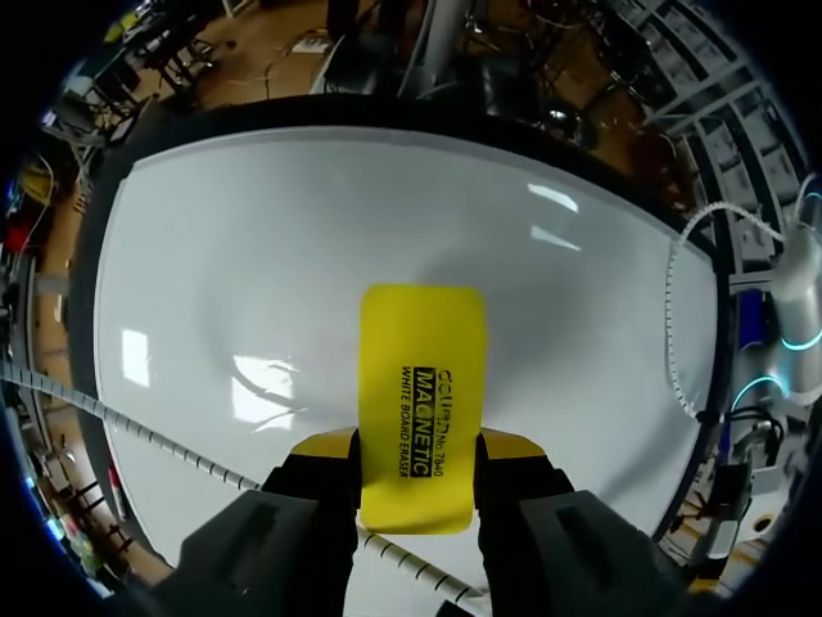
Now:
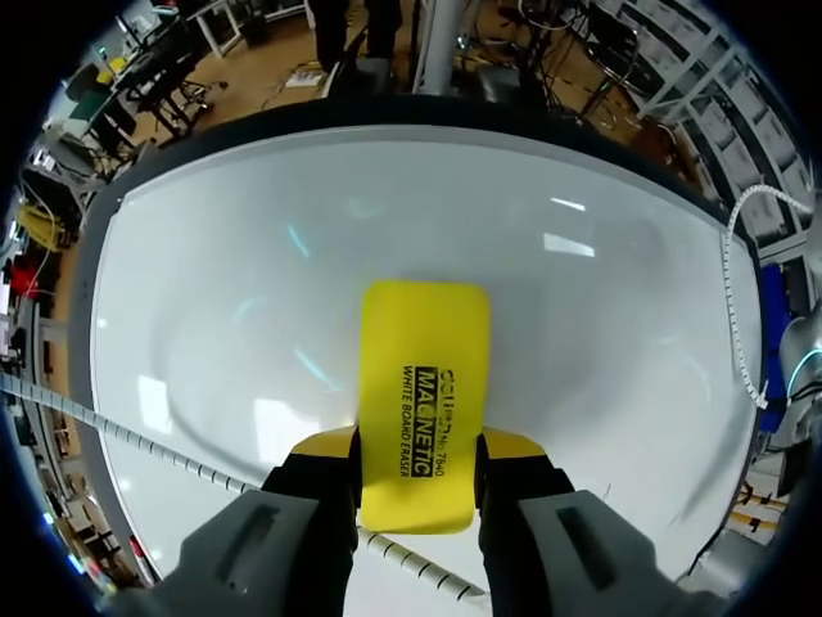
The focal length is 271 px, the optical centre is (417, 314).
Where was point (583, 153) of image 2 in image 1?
[513, 153]
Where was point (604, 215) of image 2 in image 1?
[516, 207]
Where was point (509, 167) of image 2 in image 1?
[432, 164]
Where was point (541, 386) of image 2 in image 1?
hidden
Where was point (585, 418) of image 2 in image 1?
hidden
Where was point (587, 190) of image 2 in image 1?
[505, 186]
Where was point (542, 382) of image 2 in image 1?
hidden
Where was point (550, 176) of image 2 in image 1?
[469, 173]
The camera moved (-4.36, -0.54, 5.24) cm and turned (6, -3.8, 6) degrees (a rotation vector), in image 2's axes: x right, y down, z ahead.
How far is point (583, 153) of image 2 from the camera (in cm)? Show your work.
Match in image 1: (513, 153)
Lens distortion: too large to triangulate
Depth ≈ 14.9 cm
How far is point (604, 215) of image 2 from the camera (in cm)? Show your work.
Match in image 1: (516, 207)
Lens distortion: too large to triangulate
Depth ≈ 14.3 cm
